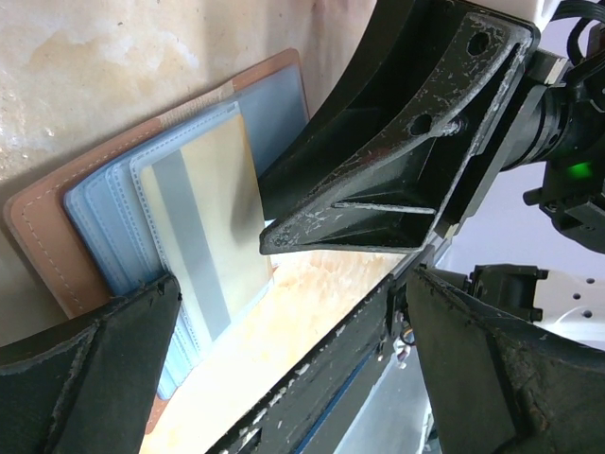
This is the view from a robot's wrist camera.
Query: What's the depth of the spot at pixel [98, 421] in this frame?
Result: It's about 9.0 cm away.
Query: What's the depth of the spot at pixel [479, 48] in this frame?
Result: It's about 15.1 cm away.
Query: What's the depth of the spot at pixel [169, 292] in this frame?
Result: It's about 14.2 cm away.
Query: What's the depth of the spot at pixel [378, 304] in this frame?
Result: It's about 42.4 cm away.
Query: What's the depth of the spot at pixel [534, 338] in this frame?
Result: It's about 8.7 cm away.
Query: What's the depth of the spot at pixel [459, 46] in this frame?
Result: It's about 15.3 cm away.
